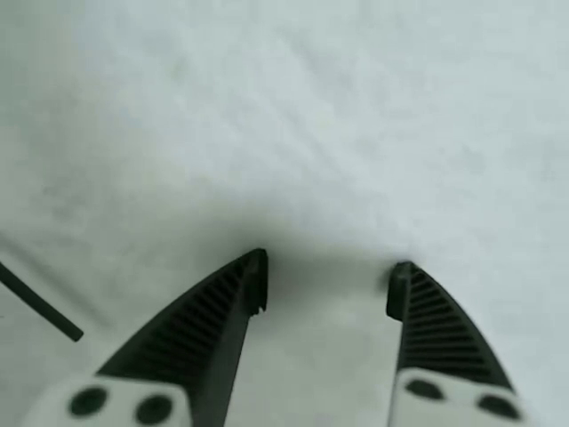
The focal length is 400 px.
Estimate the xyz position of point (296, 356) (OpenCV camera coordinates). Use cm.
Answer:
(0.6, 5.2, 14.1)

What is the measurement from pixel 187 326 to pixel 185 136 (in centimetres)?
4.8

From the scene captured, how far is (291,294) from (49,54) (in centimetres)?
9.3

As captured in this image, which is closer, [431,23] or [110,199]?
[431,23]

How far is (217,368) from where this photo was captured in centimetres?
8.7

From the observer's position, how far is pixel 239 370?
0.147 m

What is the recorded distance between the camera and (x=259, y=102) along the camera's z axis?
10.2cm

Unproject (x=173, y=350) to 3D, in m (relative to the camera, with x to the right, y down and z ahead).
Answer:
(-0.022, 0.030, 0.085)

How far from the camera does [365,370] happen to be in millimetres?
142

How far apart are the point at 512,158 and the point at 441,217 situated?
0.91 inches

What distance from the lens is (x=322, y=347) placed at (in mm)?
138

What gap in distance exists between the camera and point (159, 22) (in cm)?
9.4

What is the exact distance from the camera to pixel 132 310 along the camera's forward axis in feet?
0.443

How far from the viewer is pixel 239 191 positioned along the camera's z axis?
11.3 cm

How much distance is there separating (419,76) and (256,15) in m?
0.041

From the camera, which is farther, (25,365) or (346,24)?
(25,365)

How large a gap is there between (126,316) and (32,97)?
0.242 ft

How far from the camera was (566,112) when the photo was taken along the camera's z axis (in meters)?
0.100

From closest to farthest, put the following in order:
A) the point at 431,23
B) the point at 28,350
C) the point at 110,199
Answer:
the point at 431,23
the point at 110,199
the point at 28,350

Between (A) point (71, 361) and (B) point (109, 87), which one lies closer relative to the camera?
(B) point (109, 87)

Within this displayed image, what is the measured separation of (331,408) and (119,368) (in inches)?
3.92

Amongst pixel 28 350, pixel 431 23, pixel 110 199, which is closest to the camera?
pixel 431 23

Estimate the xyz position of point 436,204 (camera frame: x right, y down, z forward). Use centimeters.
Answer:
(4.4, -0.1, 11.2)
